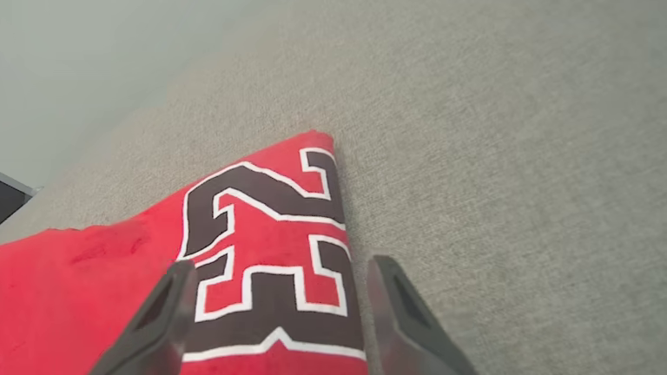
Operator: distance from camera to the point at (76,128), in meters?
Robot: Looks like 0.704 m.
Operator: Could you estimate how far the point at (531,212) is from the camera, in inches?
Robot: About 5.0 in.
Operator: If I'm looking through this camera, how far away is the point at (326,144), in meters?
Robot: Approximately 0.168 m.
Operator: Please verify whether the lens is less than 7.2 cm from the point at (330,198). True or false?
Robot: false
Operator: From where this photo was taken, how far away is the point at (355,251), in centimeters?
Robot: Roughly 15.1 cm from the viewpoint.
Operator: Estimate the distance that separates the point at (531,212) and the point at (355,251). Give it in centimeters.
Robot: About 5.5 cm, straight-line.
